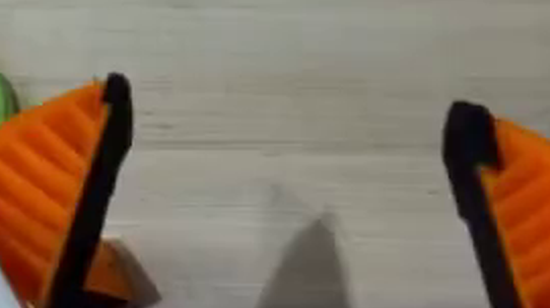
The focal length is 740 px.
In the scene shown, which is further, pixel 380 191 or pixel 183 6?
pixel 183 6

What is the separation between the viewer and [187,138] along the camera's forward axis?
0.43 meters

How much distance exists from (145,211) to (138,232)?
1.2 centimetres

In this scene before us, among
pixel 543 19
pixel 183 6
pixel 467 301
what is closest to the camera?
pixel 467 301

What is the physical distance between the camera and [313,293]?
1.314 feet

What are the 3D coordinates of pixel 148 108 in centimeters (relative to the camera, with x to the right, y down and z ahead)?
(-7.4, -2.7, 44.0)

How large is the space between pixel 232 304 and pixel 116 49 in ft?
0.55

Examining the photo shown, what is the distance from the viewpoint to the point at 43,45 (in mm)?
460

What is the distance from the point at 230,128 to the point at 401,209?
0.349ft

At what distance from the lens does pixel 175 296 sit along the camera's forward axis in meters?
0.41

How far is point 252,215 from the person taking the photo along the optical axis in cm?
41.5

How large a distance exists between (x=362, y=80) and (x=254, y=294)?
0.13 m

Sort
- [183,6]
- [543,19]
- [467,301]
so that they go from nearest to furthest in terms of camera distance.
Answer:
[467,301] → [543,19] → [183,6]

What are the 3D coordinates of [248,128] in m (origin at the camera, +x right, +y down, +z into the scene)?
(-0.015, -0.015, 0.428)

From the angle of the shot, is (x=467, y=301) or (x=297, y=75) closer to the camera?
(x=467, y=301)

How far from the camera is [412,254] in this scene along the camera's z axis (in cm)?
39.8

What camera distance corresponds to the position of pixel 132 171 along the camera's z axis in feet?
1.41

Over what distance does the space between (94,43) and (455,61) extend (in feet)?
0.72

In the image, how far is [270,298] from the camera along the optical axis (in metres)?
0.40

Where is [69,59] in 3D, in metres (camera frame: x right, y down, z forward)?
(-0.126, -0.058, 0.455)

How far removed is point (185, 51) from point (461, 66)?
163mm

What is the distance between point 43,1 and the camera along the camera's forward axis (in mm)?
469

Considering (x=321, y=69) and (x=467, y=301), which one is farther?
(x=321, y=69)
